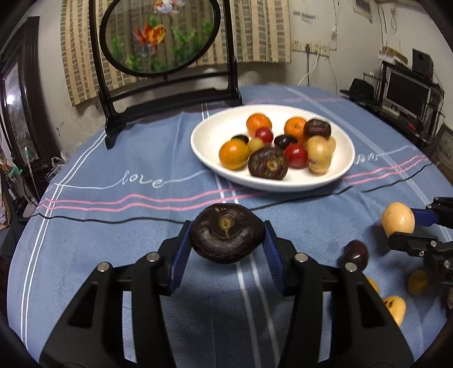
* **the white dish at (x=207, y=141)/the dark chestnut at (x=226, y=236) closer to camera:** dark chestnut
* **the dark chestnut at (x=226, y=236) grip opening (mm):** 44
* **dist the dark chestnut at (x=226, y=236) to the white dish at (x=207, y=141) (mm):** 204
